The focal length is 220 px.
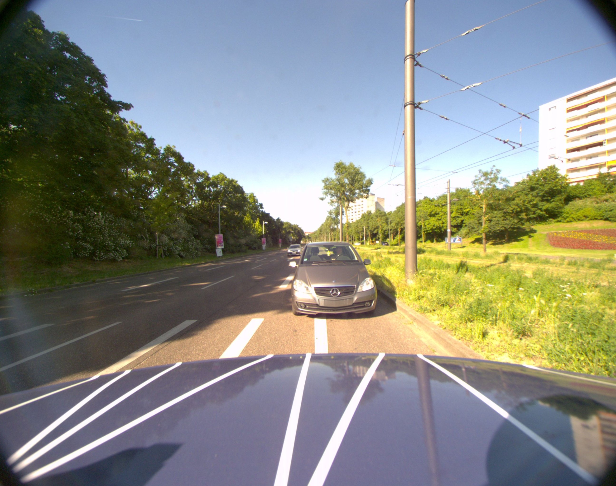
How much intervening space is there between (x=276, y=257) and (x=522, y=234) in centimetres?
4018

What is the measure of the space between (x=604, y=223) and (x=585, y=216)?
2.35m

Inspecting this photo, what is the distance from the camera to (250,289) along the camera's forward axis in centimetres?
827

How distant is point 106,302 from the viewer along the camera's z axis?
22.6ft

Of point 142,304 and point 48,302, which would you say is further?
point 48,302

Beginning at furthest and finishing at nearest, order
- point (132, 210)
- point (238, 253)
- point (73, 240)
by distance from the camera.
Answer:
1. point (238, 253)
2. point (132, 210)
3. point (73, 240)

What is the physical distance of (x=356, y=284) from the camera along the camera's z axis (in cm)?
435

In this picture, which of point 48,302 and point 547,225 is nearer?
point 48,302

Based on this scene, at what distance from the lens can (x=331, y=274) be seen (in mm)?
4595

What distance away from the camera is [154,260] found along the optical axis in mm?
18439

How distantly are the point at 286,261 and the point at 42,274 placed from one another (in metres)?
14.4

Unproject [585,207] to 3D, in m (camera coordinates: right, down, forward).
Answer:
(42.29, -5.74, 33.05)

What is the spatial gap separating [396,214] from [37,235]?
131 feet

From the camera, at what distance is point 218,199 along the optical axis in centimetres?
3286

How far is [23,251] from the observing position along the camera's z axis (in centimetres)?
1156

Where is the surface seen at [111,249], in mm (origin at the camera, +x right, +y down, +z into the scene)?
(-13191, 235, 14444)

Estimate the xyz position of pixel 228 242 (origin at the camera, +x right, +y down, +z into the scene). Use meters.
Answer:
(-11.72, -0.39, 31.52)

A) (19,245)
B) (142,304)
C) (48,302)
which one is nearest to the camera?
(142,304)

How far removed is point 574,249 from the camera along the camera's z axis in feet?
85.8

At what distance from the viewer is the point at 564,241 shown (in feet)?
96.5

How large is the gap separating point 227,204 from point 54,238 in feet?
62.8

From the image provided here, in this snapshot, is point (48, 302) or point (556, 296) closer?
point (556, 296)

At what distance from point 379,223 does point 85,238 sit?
4572 centimetres
